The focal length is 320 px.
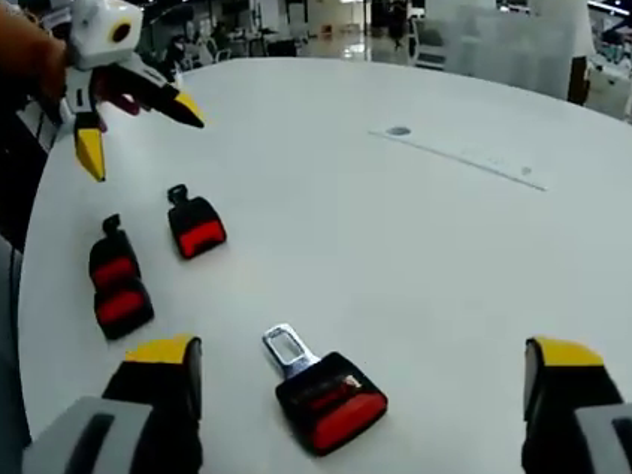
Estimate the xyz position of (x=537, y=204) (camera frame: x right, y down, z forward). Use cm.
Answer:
(25.8, -3.3, 30.2)

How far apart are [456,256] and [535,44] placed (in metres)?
0.902

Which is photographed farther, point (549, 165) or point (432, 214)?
point (549, 165)

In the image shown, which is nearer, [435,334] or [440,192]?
[435,334]

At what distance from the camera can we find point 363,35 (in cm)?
516.3

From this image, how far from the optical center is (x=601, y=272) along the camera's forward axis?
208 mm

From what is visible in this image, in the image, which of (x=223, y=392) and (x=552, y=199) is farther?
(x=552, y=199)

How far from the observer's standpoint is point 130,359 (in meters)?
0.092

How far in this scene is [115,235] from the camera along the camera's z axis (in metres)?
0.283

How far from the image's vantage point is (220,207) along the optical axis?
0.356 metres

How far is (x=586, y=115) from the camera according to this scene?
0.570 m

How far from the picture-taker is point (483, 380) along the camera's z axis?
0.553ft

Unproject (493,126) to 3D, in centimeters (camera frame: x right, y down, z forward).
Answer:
(32.9, -20.2, 49.3)

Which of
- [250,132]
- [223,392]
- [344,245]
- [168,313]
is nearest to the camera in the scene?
[223,392]

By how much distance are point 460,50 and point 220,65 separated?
1.247m

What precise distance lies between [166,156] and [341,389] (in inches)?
19.57

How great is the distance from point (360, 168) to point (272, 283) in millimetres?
211

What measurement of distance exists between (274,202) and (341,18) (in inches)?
260.71

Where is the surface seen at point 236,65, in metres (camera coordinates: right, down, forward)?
(-0.421, -0.845, 1.381)

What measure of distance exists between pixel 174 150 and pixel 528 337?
0.582 metres

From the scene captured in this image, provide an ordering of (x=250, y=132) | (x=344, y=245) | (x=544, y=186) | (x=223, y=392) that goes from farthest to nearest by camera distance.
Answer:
1. (x=250, y=132)
2. (x=544, y=186)
3. (x=344, y=245)
4. (x=223, y=392)

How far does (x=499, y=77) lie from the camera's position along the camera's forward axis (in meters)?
0.787

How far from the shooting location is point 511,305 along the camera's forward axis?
0.208 m
